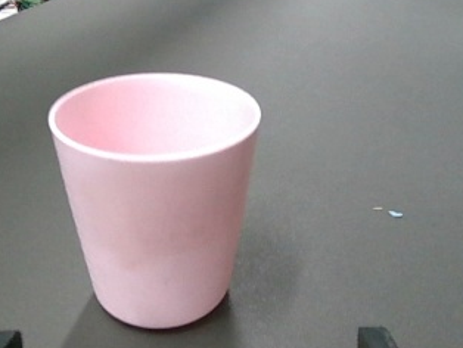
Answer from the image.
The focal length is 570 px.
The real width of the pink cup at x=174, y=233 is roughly 6.6 cm.
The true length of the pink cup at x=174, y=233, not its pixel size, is 10.0 cm.
